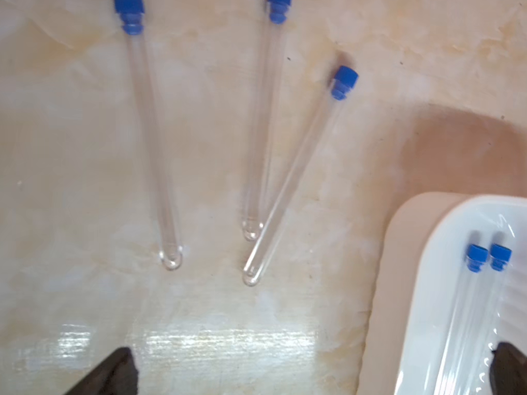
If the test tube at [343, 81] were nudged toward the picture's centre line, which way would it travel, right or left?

left

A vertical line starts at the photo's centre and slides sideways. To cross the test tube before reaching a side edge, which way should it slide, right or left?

right

